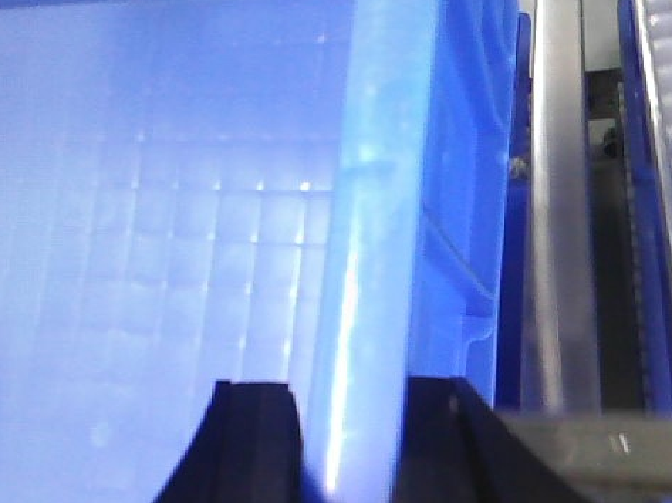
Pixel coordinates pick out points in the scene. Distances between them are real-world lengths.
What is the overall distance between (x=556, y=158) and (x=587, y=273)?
0.091m

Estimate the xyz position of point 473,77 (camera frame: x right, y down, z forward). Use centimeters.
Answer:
(4.2, -5.4, 21.6)

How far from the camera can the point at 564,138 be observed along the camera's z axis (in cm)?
46.8

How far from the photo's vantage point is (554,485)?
81 millimetres

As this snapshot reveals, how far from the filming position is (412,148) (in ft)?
0.327

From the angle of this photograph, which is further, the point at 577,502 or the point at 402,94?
the point at 402,94

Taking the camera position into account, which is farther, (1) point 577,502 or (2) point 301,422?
(2) point 301,422

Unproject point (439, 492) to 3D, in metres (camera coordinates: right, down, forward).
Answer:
(0.012, 0.029, 0.083)

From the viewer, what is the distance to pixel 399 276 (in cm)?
9.0

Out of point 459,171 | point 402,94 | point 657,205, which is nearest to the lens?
point 402,94

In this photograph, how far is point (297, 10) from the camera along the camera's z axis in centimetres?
31.9

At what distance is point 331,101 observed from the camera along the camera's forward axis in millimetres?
330

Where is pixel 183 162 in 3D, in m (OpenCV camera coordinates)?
(-0.067, -0.039, 0.299)

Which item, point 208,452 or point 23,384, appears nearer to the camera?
point 208,452

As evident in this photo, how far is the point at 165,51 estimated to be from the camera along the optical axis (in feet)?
1.065

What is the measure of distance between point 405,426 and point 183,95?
24.8 centimetres

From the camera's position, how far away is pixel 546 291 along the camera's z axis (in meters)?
0.402

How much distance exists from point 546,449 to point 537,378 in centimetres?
5.2

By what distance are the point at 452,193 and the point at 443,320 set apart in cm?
3.8

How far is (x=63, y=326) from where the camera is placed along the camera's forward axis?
0.944 feet

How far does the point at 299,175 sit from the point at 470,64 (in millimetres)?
117

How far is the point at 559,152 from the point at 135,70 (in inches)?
10.93

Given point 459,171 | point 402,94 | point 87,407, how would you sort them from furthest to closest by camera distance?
1. point 87,407
2. point 459,171
3. point 402,94
